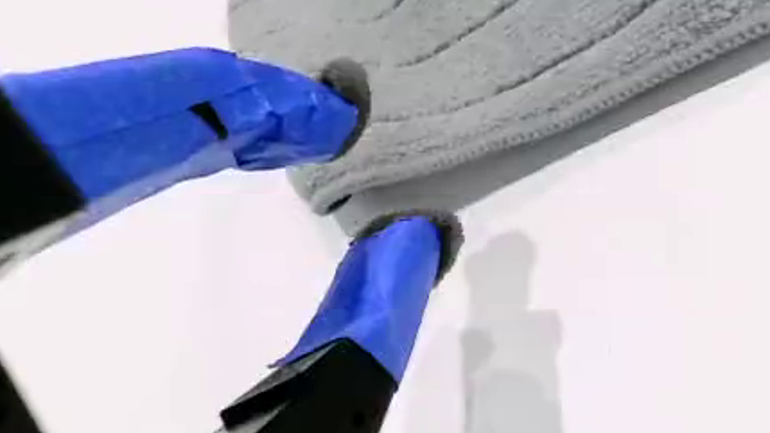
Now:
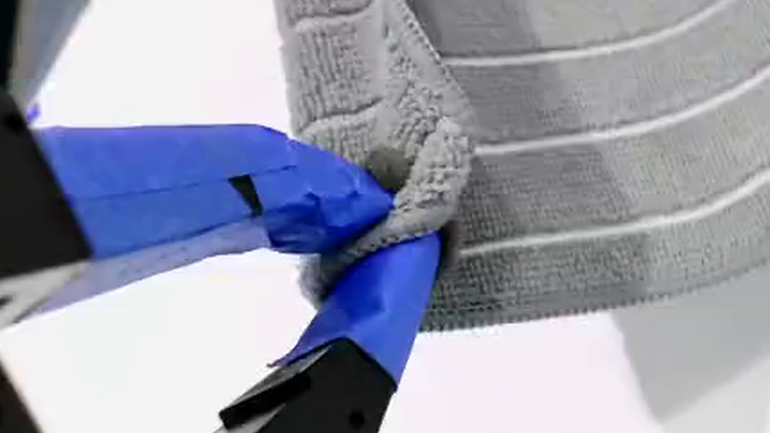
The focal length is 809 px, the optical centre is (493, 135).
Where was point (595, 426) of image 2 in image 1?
[263, 337]
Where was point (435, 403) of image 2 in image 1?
[135, 312]
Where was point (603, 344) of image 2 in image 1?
[291, 253]
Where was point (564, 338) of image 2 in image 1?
[259, 247]
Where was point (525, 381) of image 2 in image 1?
[215, 291]
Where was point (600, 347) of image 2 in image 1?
[287, 257]
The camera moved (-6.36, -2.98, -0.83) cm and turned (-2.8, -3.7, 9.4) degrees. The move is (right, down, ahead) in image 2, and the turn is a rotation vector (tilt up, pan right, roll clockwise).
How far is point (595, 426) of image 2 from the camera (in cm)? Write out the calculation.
Match in image 1: (263, 337)
Lens distortion: small
Corrected for the turn = (263, 337) rotated by (2.8, 3.7, -9.4) degrees = (352, 323)
Shift in x = 352 - 595 = -243 px
Pixels from centre = 352 - 493 = -141 px
Depth = (focal length · move right - pixels from centre · move ahead) / shift = (809 · (-6.36) - (-141) · (-0.83)) / (-243) = (-5145.24 - 117.03) / (-243) = -5262.27 / (-243) = 21.7 cm
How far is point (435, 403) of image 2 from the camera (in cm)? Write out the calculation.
Match in image 1: (135, 312)
Lens distortion: small
Corrected for the turn = (135, 312) rotated by (2.8, 3.7, -9.4) degrees = (228, 317)
Shift in x = 228 - 435 = -207 px
Pixels from centre = 228 - 493 = -265 px
Depth = (focal length · move right - pixels from centre · move ahead) / shift = (809 · (-6.36) - (-265) · (-0.83)) / (-207) = (-5145.24 - 219.95) / (-207) = -5365.19 / (-207) = 25.9 cm
